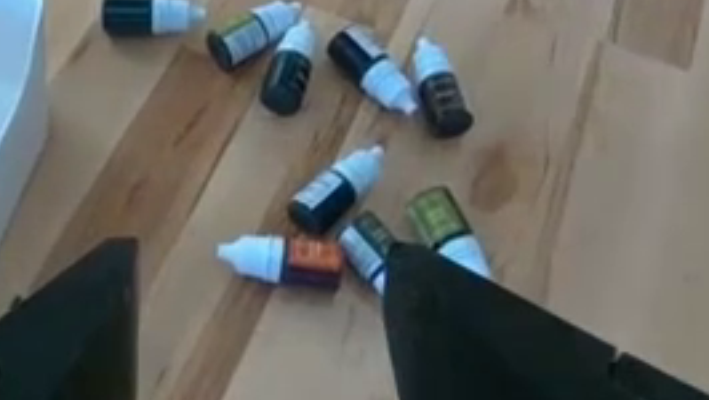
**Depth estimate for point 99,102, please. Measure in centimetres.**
~37.7 cm

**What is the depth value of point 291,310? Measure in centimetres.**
~34.5 cm

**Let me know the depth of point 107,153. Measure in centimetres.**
~36.5 cm

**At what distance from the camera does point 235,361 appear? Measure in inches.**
~13.0 in

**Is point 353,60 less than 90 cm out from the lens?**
Yes

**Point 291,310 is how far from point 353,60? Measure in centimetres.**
~12.1 cm

